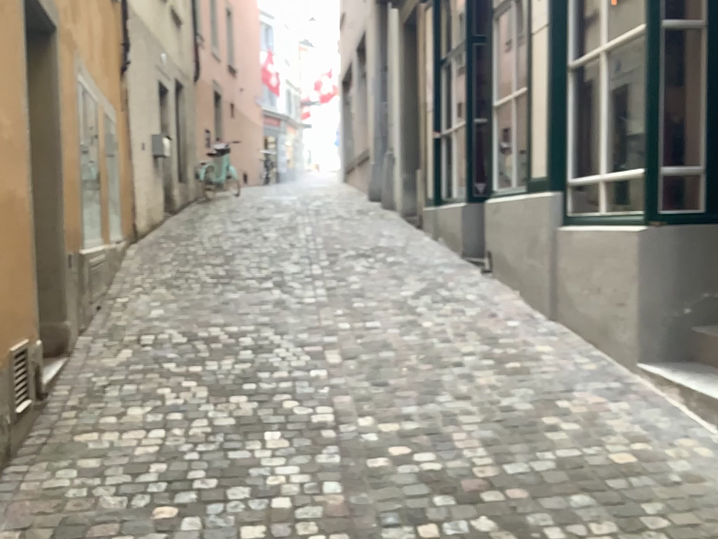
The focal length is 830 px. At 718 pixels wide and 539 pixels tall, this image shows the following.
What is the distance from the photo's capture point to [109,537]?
2766mm

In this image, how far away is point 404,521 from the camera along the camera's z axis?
2.83m

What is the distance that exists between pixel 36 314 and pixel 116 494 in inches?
47.7

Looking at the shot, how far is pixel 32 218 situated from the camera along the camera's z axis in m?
3.88

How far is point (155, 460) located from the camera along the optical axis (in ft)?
11.1

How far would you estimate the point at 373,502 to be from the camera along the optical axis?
9.77 ft

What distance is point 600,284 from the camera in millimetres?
4712

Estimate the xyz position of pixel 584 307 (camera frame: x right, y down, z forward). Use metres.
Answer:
(1.36, 0.23, 4.97)

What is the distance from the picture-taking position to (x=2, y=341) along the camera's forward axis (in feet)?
10.5

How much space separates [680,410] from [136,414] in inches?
99.9

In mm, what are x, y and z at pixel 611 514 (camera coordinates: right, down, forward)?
(869, 842, 2828)

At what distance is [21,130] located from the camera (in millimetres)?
3653

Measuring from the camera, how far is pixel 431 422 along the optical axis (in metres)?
3.74

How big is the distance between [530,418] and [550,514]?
2.98ft

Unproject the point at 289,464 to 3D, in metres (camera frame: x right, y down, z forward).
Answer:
(-0.28, 0.79, 3.32)
